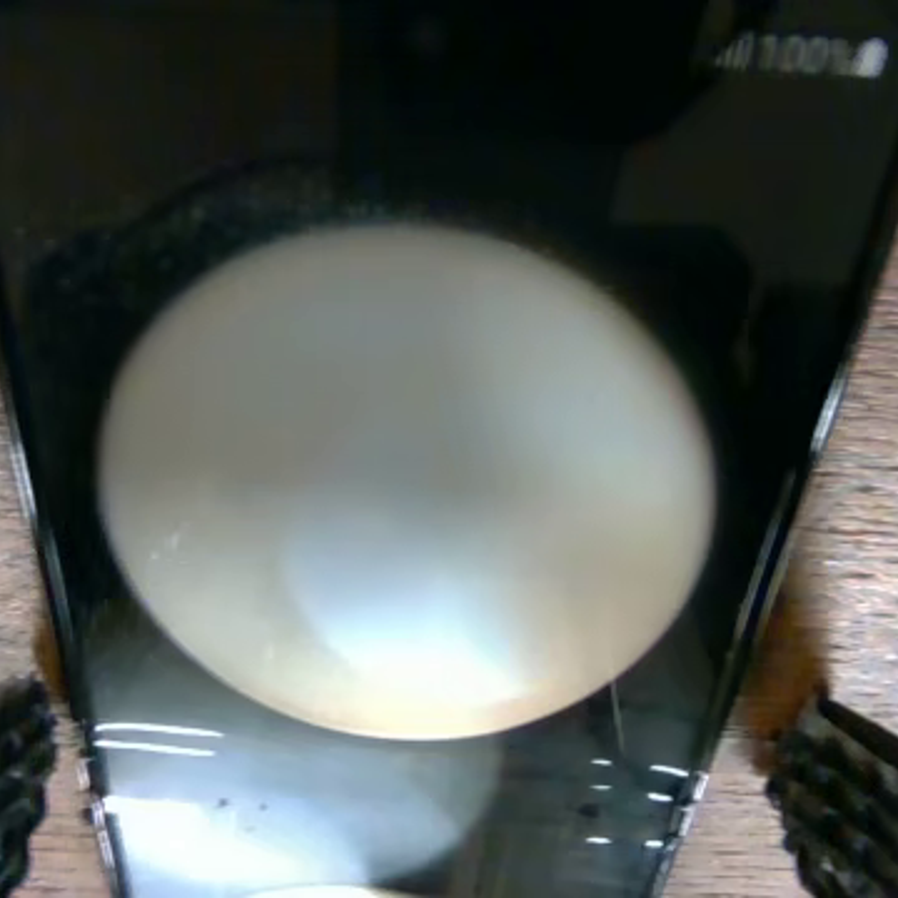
In which direction and by how much should the end effector translate sideways to align with the phone? Give it in centimetres.
Answer: right: 2.1 centimeters
Looking through the gripper camera, what's the vertical distance between the gripper's aim line and the phone? Give it in centimetres.
Answer: up: 6.6 centimeters
